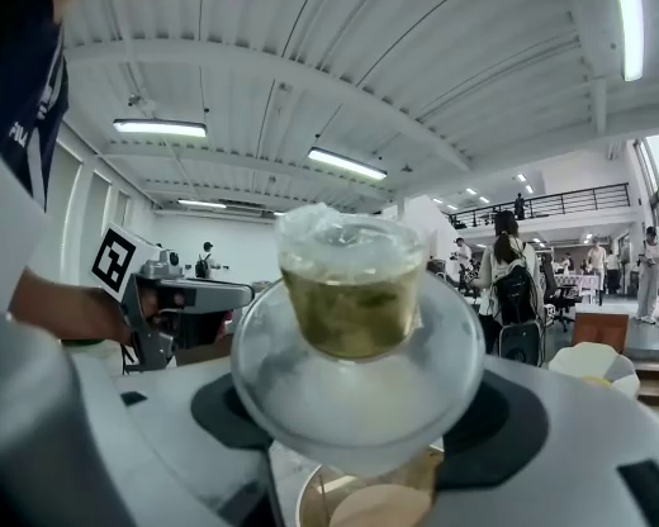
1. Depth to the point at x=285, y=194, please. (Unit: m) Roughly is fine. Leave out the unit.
4.73
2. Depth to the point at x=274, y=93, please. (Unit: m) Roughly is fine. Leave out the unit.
1.57
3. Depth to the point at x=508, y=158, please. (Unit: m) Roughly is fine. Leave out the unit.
1.70
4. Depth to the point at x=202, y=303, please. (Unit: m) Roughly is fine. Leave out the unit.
0.18
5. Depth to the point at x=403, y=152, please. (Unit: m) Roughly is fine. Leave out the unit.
2.47
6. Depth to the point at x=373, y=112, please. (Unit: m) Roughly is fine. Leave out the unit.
1.58
